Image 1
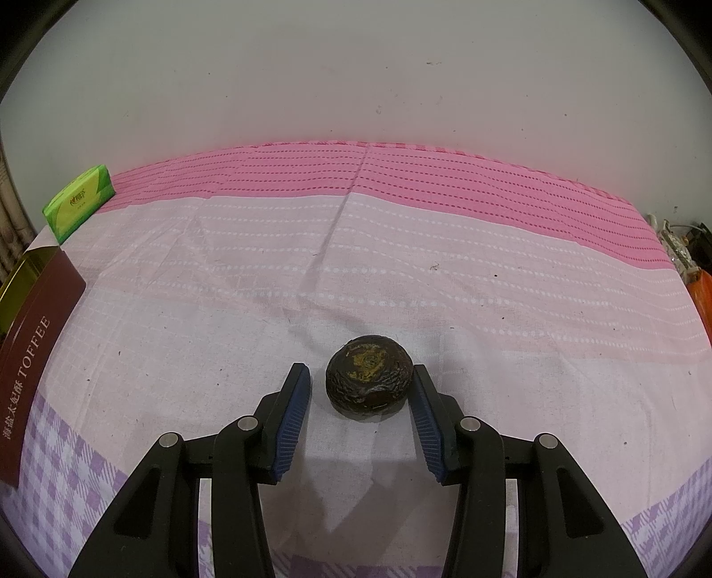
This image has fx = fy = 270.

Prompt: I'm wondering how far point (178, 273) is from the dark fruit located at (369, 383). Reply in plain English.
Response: The dark fruit located at (369, 383) and point (178, 273) sit about 16.2 centimeters from each other.

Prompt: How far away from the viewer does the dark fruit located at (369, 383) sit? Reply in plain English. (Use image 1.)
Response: The dark fruit located at (369, 383) is at a depth of 10.2 centimeters.

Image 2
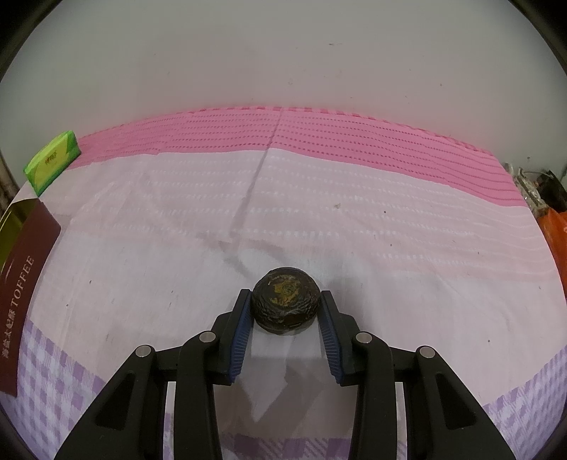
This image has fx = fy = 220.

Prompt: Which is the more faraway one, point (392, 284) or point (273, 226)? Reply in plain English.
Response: Comparing point (273, 226) and point (392, 284), the more distant object is point (273, 226).

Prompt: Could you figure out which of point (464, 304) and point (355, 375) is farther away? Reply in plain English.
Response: When point (464, 304) and point (355, 375) are compared by camera distance, the farther is point (464, 304).

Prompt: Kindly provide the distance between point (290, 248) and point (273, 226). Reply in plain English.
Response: Between point (290, 248) and point (273, 226), the distance is 2.1 centimeters.

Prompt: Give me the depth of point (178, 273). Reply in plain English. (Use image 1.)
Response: The camera sees point (178, 273) at a depth of 17.1 centimeters.

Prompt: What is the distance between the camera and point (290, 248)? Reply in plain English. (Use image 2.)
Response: The depth of point (290, 248) is 14.9 centimeters.

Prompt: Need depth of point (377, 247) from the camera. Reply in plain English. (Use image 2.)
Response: From the lens, point (377, 247) is about 15.5 centimeters away.

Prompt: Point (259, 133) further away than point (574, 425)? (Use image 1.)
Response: Yes

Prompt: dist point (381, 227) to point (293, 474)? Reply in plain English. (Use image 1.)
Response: A string stretched from point (381, 227) to point (293, 474) would measure 16.8 centimeters.

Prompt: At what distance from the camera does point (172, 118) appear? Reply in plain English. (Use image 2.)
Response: The picture puts point (172, 118) at a depth of 30.4 centimeters.

